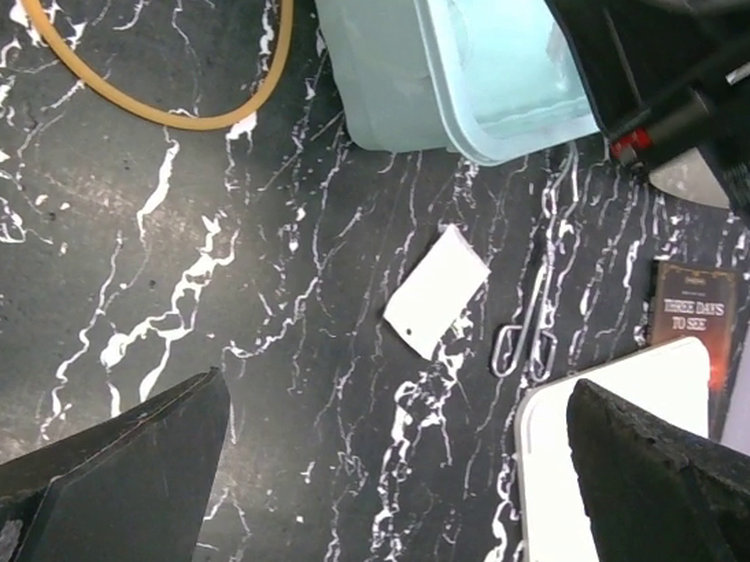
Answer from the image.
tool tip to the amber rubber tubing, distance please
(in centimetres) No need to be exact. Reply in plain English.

Estimated at 28cm.

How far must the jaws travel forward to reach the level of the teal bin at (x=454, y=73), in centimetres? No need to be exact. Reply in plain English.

Still 19cm.

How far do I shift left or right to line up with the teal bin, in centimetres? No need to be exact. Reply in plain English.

3cm right.

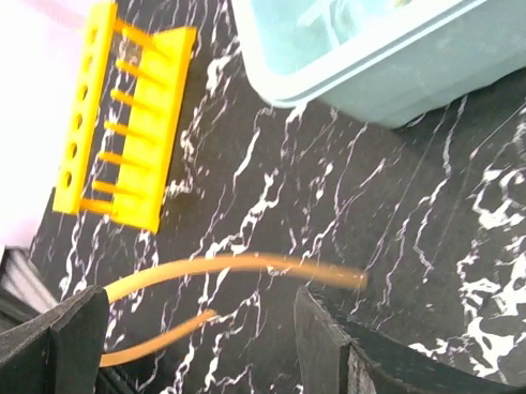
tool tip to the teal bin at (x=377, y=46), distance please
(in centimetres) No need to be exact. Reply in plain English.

Estimated at 15cm.

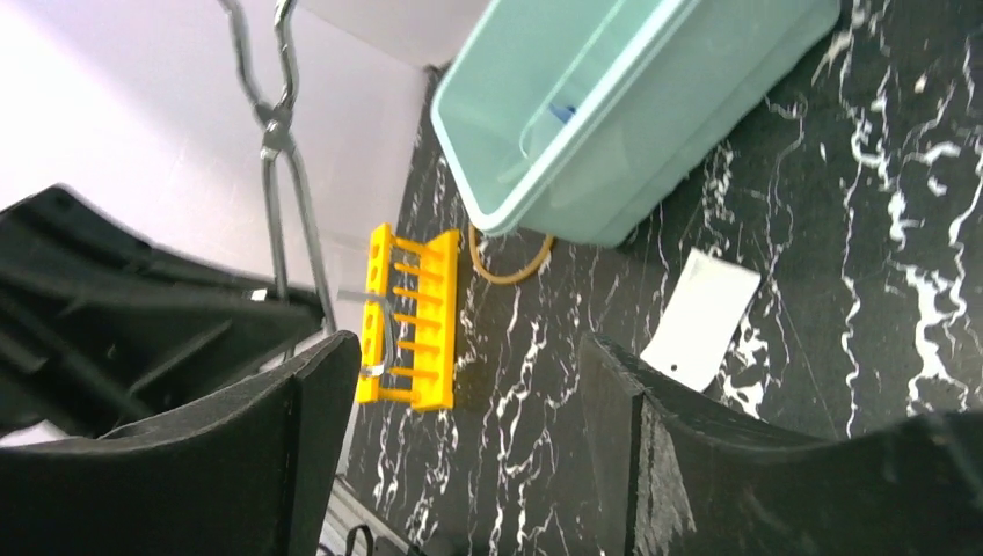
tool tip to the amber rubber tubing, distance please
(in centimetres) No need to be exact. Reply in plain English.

Estimated at 43cm.

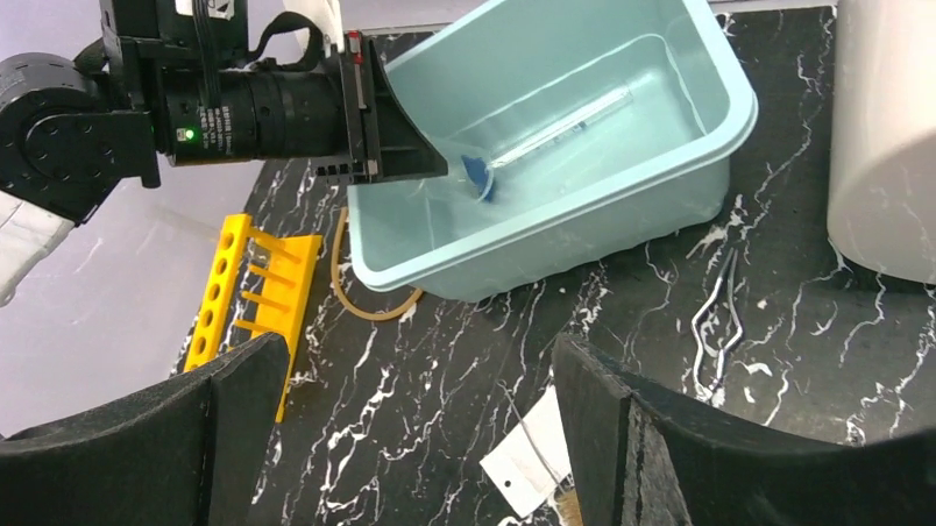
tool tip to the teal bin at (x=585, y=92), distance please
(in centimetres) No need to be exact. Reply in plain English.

Estimated at 42cm.

